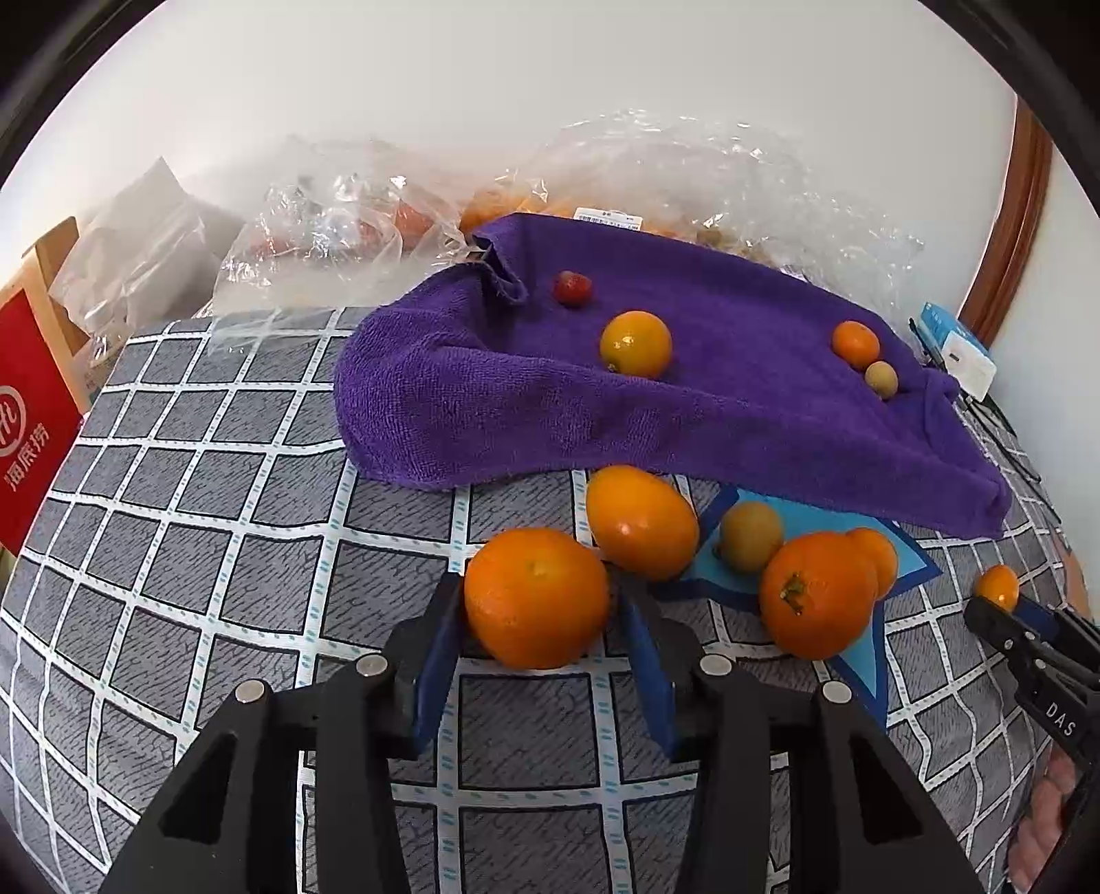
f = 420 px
Prompt: To centre the grey checked cloth seen at (207, 541) by trimming the frame, which side should I trim, left or right?
Response: right

Prompt: If the photo is flipped horizontally, on which side of the yellow fruit seen at (750, 541) would the small red fruit seen at (570, 287) appear: left or right?
Response: right

Prompt: Reading the photo right to left like a line of Arabic text, do you come to the yellow fruit seen at (750, 541) after or before the photo's centre?
Response: before

Prompt: Considering only the small red fruit seen at (570, 287) and the yellow fruit seen at (750, 541), is the small red fruit seen at (570, 287) in the background or the foreground?
Response: the background

